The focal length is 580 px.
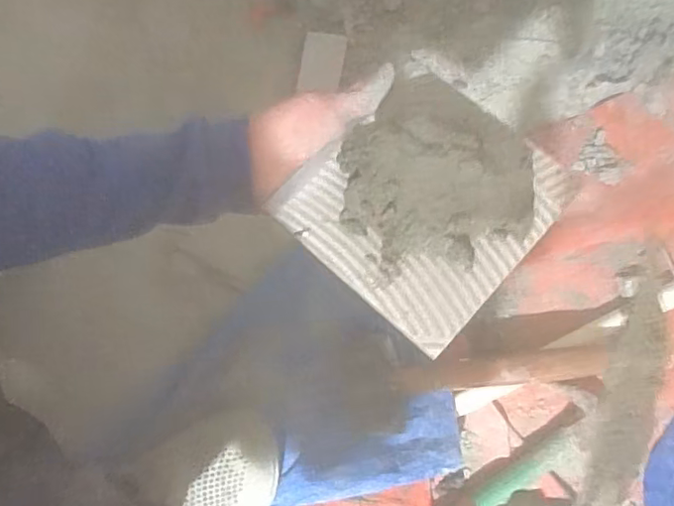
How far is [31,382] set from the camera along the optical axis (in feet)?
1.971

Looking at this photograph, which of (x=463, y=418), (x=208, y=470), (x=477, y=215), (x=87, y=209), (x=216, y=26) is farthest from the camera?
(x=216, y=26)

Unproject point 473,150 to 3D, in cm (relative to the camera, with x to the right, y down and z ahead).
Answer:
(8.2, -6.2, 34.8)

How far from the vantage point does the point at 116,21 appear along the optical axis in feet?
2.224

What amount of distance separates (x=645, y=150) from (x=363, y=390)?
42.1 cm

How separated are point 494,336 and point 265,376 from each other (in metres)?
0.247

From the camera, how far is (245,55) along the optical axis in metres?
0.688

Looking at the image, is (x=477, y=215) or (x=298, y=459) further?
(x=298, y=459)

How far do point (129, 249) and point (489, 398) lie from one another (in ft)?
1.396

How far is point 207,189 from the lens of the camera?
405 mm

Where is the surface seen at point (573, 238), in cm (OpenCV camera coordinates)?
(26.0, -1.6, 63.6)

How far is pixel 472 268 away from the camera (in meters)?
0.350

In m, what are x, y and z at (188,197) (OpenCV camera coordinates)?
(-0.104, -0.039, 0.405)

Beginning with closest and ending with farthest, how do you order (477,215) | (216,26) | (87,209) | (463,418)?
(477,215) < (87,209) < (463,418) < (216,26)

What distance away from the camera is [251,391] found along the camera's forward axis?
606 mm

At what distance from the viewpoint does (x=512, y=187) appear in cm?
35.0

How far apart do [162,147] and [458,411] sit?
15.87 inches

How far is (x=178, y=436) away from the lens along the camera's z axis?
0.594 m

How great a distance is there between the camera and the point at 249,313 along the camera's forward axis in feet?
2.088

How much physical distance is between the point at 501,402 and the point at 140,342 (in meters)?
0.397

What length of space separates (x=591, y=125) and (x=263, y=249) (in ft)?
1.315

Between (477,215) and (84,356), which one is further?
(84,356)

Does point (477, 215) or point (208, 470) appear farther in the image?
point (208, 470)
